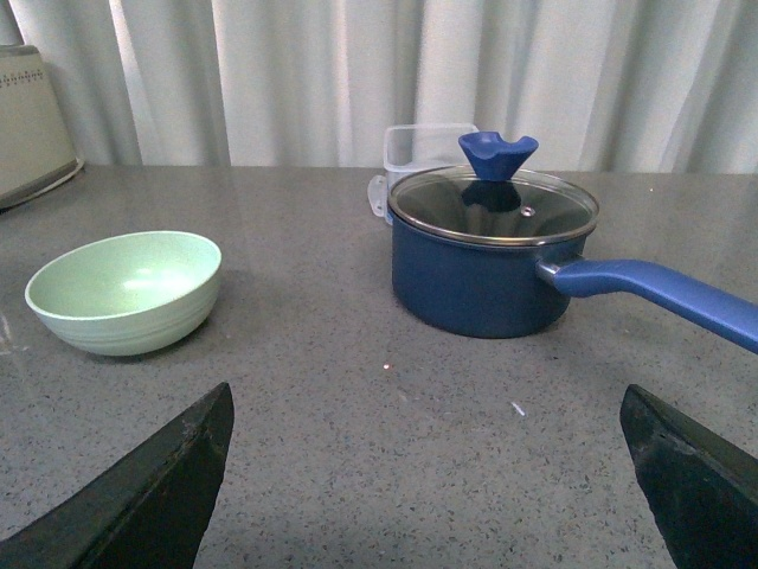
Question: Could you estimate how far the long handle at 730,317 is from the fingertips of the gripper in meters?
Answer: 0.217 m.

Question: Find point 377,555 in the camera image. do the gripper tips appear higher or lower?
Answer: Higher.

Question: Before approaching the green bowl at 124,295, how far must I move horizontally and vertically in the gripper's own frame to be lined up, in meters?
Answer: Left: 0.229 m; down: 0.137 m.

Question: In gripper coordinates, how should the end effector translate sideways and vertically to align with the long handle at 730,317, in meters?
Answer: Right: 0.169 m; down: 0.060 m.

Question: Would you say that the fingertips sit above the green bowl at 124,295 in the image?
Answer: No.

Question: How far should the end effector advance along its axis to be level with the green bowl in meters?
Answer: 0.271 m.

